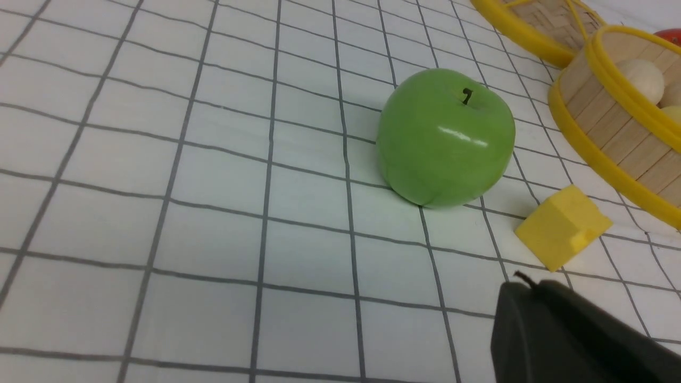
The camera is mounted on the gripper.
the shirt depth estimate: shirt not found
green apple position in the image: (446, 136)
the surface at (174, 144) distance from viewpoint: 24.1 centimetres
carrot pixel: not found
